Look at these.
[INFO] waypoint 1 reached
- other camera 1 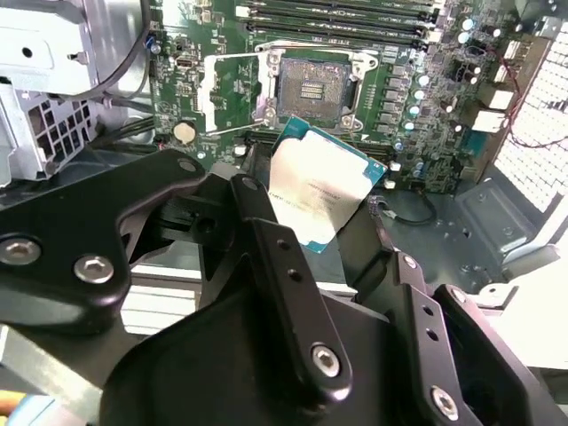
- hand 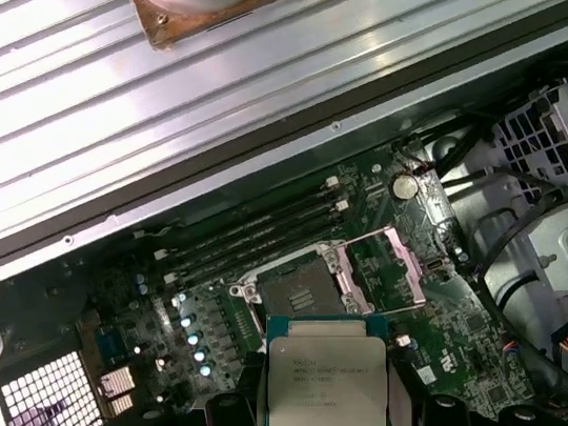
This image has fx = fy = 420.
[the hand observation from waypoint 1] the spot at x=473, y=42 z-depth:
19 cm
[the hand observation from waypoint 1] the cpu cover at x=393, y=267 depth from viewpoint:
34 cm
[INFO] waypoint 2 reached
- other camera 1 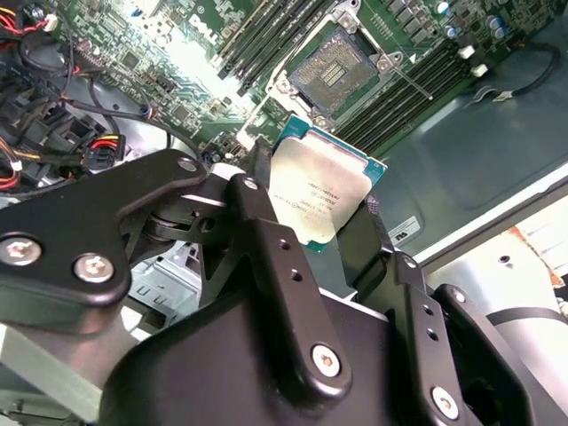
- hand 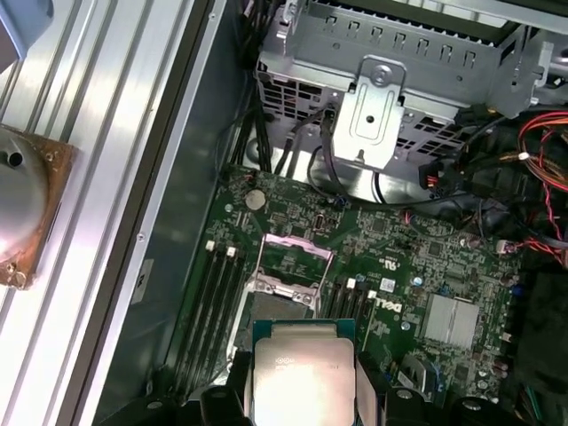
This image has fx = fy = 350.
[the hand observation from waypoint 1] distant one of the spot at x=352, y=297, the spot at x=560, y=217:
the spot at x=352, y=297
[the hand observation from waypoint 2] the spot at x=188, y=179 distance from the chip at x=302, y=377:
17 cm
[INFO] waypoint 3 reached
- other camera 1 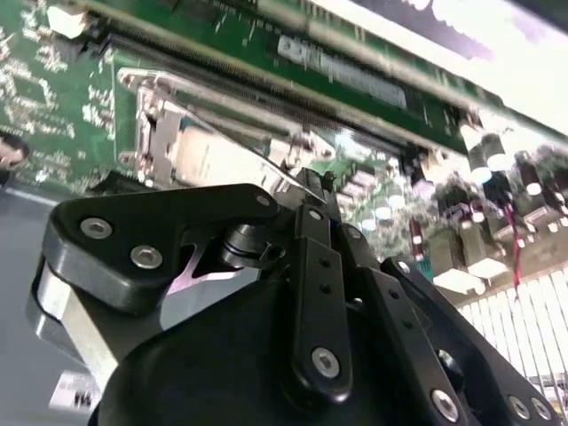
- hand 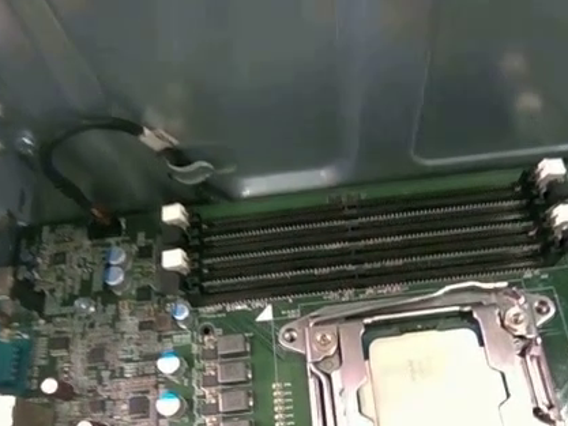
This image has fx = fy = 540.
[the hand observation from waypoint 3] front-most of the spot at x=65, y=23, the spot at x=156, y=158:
the spot at x=65, y=23
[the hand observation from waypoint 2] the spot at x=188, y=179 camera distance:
26 cm
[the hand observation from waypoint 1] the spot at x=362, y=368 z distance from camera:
14 cm
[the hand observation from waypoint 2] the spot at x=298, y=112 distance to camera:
34 cm
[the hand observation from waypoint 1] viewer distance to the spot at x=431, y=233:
34 cm
